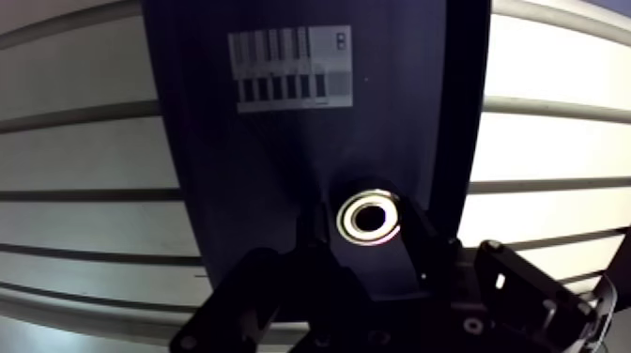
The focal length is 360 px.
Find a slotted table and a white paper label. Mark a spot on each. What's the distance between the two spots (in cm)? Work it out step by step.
Slotted table: pixel (85, 141), depth ≈ 16.8 cm
White paper label: pixel (291, 69), depth ≈ 14.5 cm
Difference in the image plane ≈ 11.5 cm
Depth difference = 16.8 − 14.5 = 2.3 cm
Distance = √(difference in the image plane² + depth difference²) = √(11.5² + 2.3²) = 11.7 cm
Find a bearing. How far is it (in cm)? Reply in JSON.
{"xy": [368, 217], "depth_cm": 17.9}
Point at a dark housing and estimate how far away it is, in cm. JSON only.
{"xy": [245, 169], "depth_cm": 16.9}
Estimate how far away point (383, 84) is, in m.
0.149
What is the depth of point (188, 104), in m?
0.152
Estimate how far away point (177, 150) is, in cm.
14.3
